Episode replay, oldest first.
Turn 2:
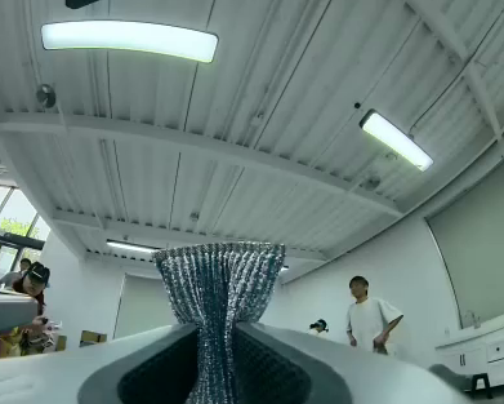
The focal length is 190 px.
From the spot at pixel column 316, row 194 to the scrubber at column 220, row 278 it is 273 cm.
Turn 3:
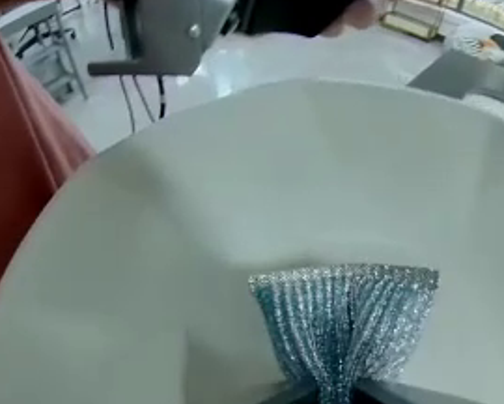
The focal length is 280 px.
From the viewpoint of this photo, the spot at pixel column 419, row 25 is 284 cm away.
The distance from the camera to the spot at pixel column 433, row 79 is 39 cm.
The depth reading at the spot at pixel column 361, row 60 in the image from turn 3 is 255 cm.
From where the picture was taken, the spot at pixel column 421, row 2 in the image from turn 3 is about 280 cm away.
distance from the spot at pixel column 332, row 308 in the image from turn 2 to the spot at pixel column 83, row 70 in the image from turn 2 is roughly 532 cm
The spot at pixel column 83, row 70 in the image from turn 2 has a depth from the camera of 111 cm.
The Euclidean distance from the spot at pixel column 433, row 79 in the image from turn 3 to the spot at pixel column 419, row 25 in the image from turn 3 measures 358 cm.
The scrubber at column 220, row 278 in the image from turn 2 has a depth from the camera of 10 cm.
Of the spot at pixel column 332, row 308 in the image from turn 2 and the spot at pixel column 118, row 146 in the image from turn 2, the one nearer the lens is the spot at pixel column 118, row 146 in the image from turn 2.
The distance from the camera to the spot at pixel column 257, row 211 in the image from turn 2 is 289 cm.
